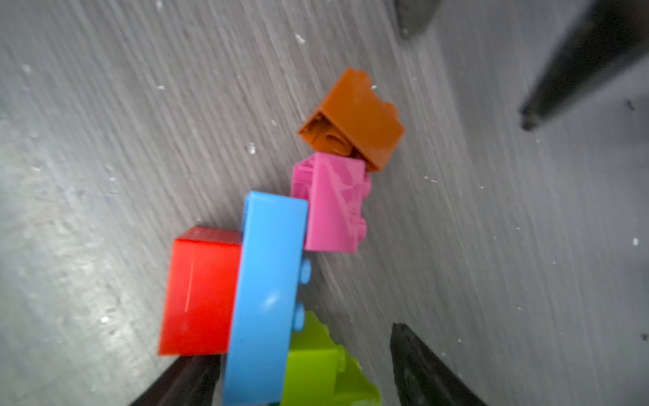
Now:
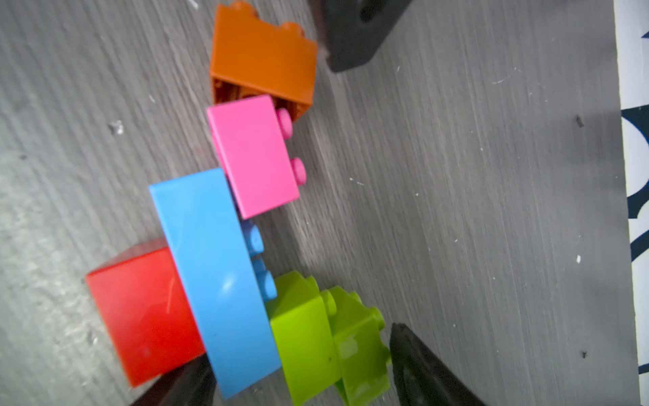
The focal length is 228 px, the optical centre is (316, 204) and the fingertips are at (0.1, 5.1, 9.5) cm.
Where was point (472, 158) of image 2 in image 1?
[528, 149]
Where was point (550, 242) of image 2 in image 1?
[606, 226]
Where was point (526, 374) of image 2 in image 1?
[587, 356]
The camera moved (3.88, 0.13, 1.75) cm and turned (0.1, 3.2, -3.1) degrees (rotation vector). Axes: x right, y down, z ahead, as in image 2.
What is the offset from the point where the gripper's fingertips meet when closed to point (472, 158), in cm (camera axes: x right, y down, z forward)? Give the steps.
Match in image 1: (528, 149)
Lens distortion: small
Without the rotation = (528, 149) rotated by (-0.1, -3.2, 3.1) degrees = (508, 163)
Parallax in x = 508 - 472 = 36 px
Pixels from centre = 508 - 316 = 192 px
Depth = (focal length * move right - pixels from centre * move ahead) / parallax = (228 * 3.88 - 192 * 1.75) / 36 = (884.64 - 336) / 36 = 548.64 / 36 = 15.2 cm
Right of the camera ≈ 10.5 cm
Down from the camera ≈ -2.9 cm
From the fingertips = (right, down, depth) - fingertips = (10.5, -2.9, 15.2) - (0.1, 5.1, 9.5) = (10.4, -8.0, 5.7) cm
Would closing now pinch that exact spot? no
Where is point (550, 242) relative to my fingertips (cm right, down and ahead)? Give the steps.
Match in image 1: (606, 226)
Lens distortion: small
Without the rotation = (606, 226) rotated by (-0.1, -3.2, 3.1) degrees = (573, 239)
Parallax in x = 573 - 550 = 23 px
Pixels from centre = 573 - 316 = 257 px
Depth = (focal length * move right - pixels from centre * move ahead) / parallax = (228 * 3.88 - 257 * 1.75) / 23 = (884.64 - 449.75) / 23 = 434.89 / 23 = 18.9 cm
Right of the camera ≈ 19.6 cm
Down from the camera ≈ 3.0 cm
From the fingertips = (right, down, depth) - fingertips = (19.6, 3.0, 18.9) - (0.1, 5.1, 9.5) = (19.5, -2.1, 9.4) cm
Would closing now pinch that exact spot? no
